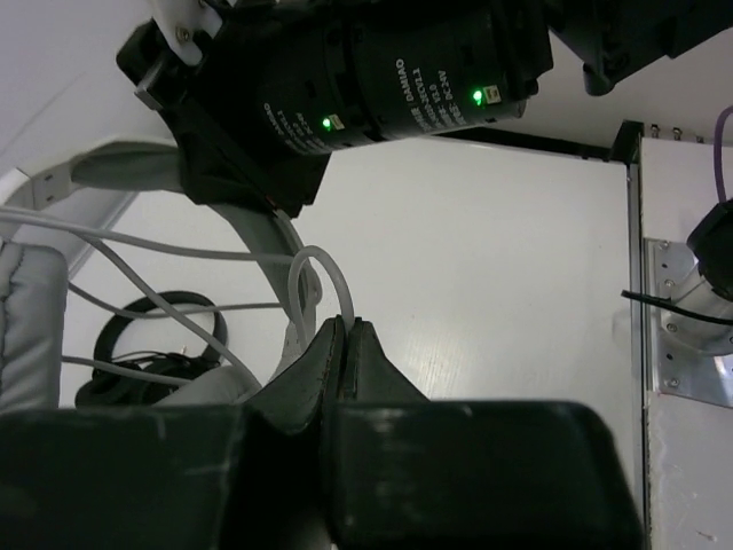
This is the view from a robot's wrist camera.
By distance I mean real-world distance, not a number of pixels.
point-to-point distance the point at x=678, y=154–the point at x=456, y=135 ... 32.0 centimeters
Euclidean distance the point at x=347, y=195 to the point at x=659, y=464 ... 48.2 centimeters
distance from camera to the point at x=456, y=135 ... 73.2 centimeters
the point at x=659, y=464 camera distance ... 41.0 centimeters
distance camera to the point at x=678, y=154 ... 63.3 centimeters
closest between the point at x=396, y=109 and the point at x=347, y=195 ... the point at x=396, y=109
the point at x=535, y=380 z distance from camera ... 47.0 centimeters
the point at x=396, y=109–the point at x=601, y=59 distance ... 6.6 centimeters
